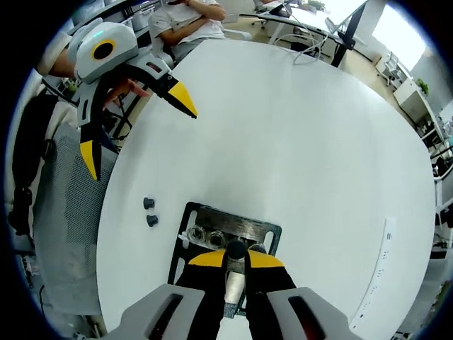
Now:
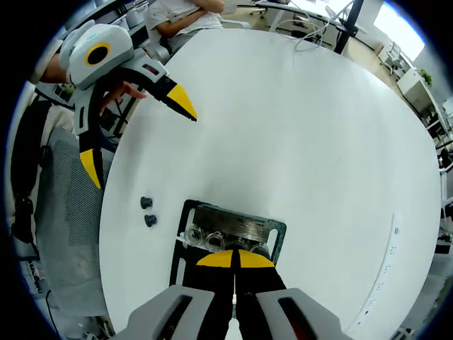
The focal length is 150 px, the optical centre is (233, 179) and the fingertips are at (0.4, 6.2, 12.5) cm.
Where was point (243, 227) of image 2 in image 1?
[241, 227]
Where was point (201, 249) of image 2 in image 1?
[202, 247]
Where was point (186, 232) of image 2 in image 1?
[188, 231]
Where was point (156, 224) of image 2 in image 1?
[157, 223]
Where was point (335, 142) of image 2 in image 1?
[328, 150]
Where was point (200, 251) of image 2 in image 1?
[201, 249]
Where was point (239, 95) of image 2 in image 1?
[238, 103]
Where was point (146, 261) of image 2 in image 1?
[145, 260]
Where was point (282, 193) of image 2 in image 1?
[278, 197]
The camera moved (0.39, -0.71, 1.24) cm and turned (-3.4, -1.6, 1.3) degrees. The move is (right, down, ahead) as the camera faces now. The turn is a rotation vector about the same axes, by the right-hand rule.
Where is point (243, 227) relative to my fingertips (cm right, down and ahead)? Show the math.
Same point in image 1: (241, 227)
Lens distortion: small
With the camera's turn undone = (241, 227) rotated by (3.4, 1.6, -1.3) degrees = (246, 217)
Parallax in y = 217 - 227 = -10 px
Pixels from centre = 217 - 179 = 38 px
Depth = (focal length × move down - pixels from centre × move ahead) / parallax = (150 × (-0.71) - 38 × 1.24) / (-10) = (-106.5 - 47.12) / (-10) = -153.62 / (-10) = 15.4 cm
Right of the camera = (x - centre x) × depth / focal length = (243 - 233) × 15.4 / 150 = 1.0 cm
Down from the camera = (y - centre y) × depth / focal length = (227 - 179) × 15.4 / 150 = 4.9 cm
From the fingertips = (right, down, depth) - fingertips = (1.0, 4.9, 15.4) - (0.4, 6.2, 12.5) = (0.6, -1.3, 2.9) cm
Is that point where the fingertips would close? no
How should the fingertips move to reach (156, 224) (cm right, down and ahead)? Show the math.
Same point in image 1: (157, 223)
Lens distortion: too large to triangulate
Depth by eye ≈ 19.2 cm
Right of the camera ≈ -11.2 cm
Down from the camera ≈ 6.5 cm
From the fingertips = (right, down, depth) - fingertips = (-11.2, 6.5, 19.2) - (0.4, 6.2, 12.5) = (-11.6, 0.3, 6.7) cm
Is that point where the fingertips would close? no
